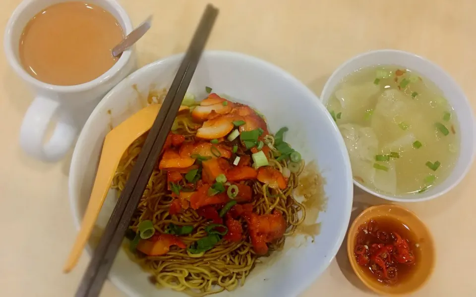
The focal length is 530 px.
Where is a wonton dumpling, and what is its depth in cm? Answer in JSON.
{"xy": [360, 149], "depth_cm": 39.9}
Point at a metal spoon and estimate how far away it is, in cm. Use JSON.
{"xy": [132, 37], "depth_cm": 33.8}
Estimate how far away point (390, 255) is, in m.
0.386
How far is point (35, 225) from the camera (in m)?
0.375
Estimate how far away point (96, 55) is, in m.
0.347
